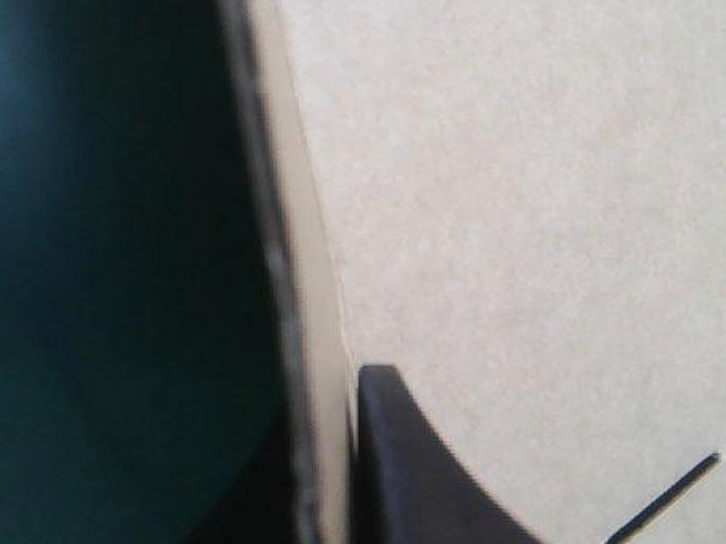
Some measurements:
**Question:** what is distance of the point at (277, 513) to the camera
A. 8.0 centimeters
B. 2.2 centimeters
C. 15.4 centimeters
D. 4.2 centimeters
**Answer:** A. 8.0 centimeters

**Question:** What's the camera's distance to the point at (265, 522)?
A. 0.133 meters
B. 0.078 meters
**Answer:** B. 0.078 meters

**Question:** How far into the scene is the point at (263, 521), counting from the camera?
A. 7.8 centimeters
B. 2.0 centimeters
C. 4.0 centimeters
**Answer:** A. 7.8 centimeters

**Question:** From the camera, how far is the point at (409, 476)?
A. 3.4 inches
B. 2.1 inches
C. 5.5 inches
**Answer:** A. 3.4 inches

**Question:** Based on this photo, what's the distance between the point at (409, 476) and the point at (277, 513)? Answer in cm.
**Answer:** 1.5 centimeters

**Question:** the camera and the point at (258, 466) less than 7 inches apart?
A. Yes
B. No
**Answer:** A. Yes

